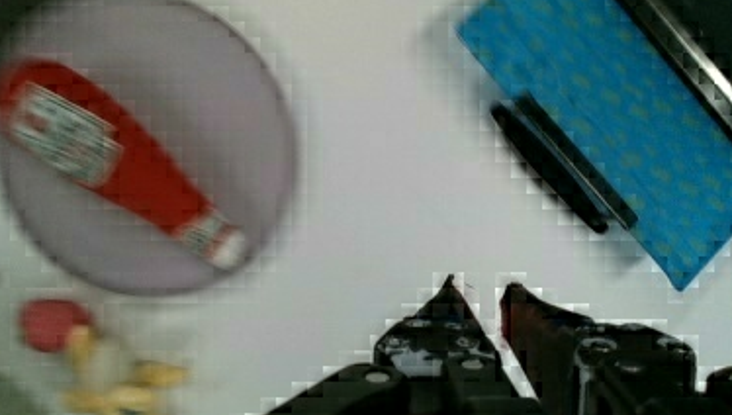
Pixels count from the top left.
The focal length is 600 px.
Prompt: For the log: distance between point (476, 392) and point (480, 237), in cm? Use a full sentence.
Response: distance from point (476, 392) to point (480, 237) is roughly 41.0 centimetres

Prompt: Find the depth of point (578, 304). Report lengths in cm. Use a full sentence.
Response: Relative to the camera, point (578, 304) sits at a depth of 50.0 centimetres.

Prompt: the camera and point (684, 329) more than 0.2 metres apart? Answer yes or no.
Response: yes

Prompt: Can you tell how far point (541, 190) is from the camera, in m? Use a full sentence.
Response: Relative to the camera, point (541, 190) sits at a depth of 0.496 metres.

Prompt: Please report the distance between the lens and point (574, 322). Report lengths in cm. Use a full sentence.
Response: From the viewpoint of this photo, point (574, 322) is 14.4 centimetres away.

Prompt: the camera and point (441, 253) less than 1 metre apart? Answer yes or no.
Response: yes

